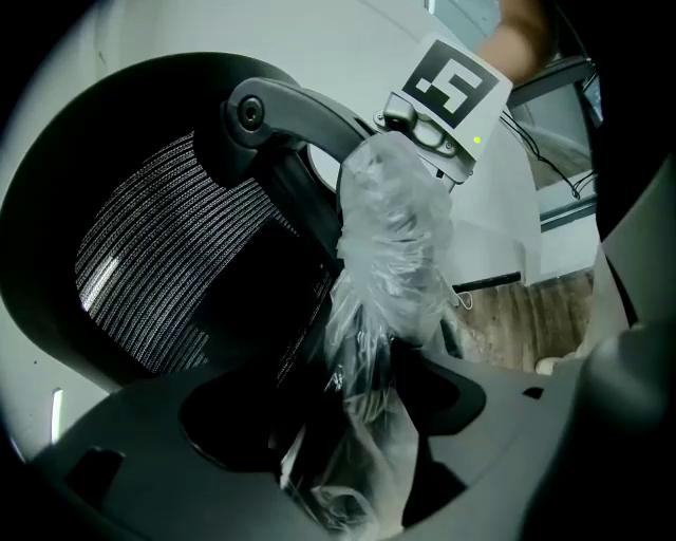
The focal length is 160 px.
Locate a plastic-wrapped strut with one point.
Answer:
[397, 234]

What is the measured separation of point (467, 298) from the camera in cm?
92.8
